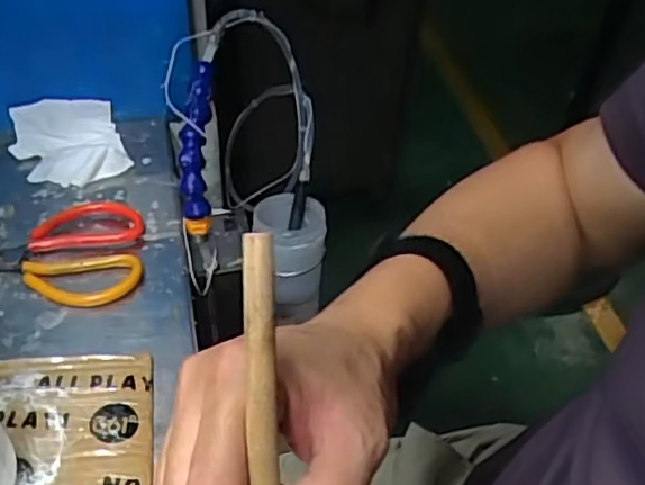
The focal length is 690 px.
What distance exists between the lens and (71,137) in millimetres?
715

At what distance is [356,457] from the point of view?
239 millimetres

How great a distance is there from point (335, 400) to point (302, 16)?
3.289ft

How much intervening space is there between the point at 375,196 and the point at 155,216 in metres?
1.126

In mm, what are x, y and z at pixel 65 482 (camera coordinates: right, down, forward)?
(-170, 159, 427)

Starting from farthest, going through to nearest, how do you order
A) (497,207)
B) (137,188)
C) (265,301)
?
(137,188), (497,207), (265,301)

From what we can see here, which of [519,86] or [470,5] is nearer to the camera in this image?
[470,5]

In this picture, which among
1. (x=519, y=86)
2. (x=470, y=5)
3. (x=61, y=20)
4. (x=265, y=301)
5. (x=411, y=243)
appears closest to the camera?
(x=265, y=301)

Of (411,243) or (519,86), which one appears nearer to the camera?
(411,243)

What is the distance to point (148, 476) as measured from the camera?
0.434 meters

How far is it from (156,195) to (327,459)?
47.2cm

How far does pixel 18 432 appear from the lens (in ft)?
1.484

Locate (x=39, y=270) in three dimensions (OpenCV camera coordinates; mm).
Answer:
(-244, 24, 572)

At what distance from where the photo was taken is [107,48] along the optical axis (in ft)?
2.783

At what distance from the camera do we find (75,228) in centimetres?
62.1

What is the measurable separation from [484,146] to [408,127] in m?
0.304

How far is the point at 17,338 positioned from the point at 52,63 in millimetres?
431

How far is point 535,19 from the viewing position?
1685mm

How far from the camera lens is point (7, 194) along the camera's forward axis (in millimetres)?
666

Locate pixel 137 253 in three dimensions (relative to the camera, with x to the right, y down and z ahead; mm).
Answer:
(-165, 10, 601)

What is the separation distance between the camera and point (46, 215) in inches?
25.35

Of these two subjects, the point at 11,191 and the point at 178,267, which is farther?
the point at 11,191

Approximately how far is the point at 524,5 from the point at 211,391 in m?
1.568
